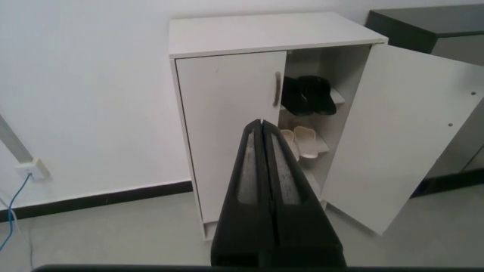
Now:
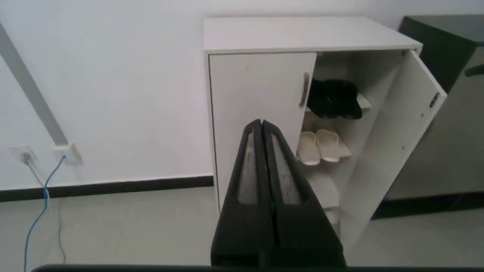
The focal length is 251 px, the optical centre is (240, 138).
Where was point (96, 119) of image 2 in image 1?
[62, 131]
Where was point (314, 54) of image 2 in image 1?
[284, 52]
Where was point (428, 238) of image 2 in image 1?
[406, 223]
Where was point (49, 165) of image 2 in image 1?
[14, 185]
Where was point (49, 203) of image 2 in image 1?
[17, 225]
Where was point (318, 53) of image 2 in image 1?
[287, 51]
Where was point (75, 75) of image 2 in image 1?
[34, 87]
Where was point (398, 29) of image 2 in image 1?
[365, 24]
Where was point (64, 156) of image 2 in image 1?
[30, 174]
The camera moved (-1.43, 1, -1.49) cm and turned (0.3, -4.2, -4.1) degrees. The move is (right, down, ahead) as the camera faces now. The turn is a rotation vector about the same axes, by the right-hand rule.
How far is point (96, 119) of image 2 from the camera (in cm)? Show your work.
In image 1: (62, 131)
Lens distortion: small
Without the rotation = (62, 131) rotated by (-0.3, 4.2, 4.1) degrees = (89, 121)
Parallax in x = 89 - 96 = -7 px, too small to triangulate
Depth by eye ≈ 86.3 cm
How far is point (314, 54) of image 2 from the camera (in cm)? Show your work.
In image 1: (284, 52)
Lens distortion: small
Without the rotation = (284, 52) rotated by (-0.3, 4.2, 4.1) degrees = (309, 56)
Parallax in x = 309 - 314 = -5 px, too small to triangulate
Depth by eye ≈ 52.1 cm
